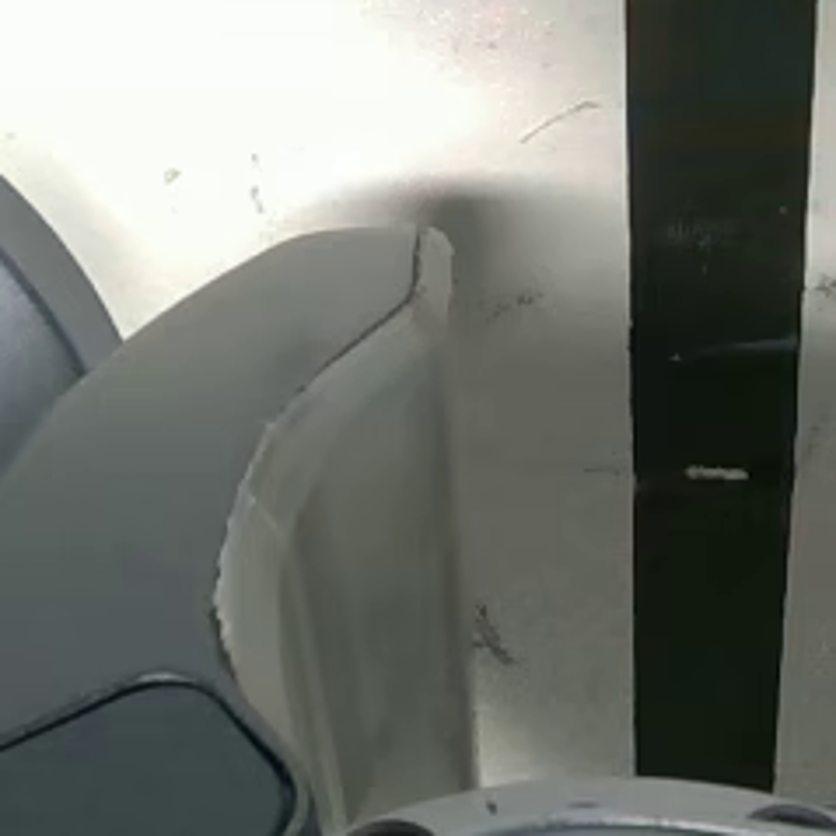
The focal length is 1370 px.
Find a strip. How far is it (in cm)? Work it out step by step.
Location: (718, 260)
Edge pixels: (631, 277), (803, 285)
Size in the image = √((803 − 631)² + (285 − 277)²) = 172 px
True size ≈ 2.0 cm
Distance = focal length × true size ÷ size in the image = 1370 × 2.0 ÷ 172 = 15.9 cm
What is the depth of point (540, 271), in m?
0.163
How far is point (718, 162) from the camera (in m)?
0.153
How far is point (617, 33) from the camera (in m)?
0.148
